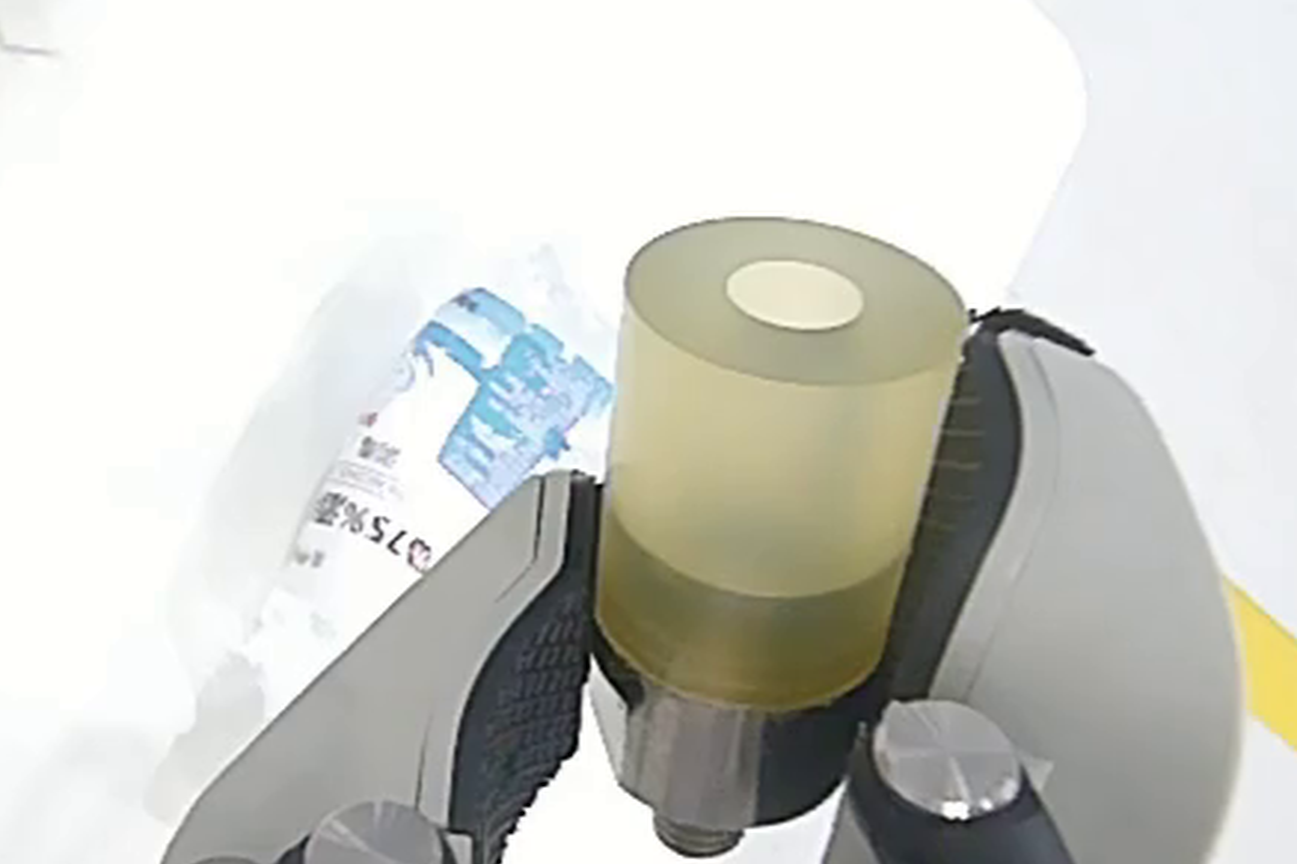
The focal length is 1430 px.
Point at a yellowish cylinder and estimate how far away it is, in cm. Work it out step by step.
Pixel: (790, 357)
Edge pixels: (716, 699), (811, 224)
Span in the image = √((811 - 716)² + (699 - 224)²) = 484 px
Physical span ≈ 3.6 cm
Depth = focal length · physical span / span in the image = 1430 · 3.6 / 484 = 10.6 cm
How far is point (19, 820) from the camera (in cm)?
35.6
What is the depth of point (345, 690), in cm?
10.0
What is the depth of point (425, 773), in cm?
9.3
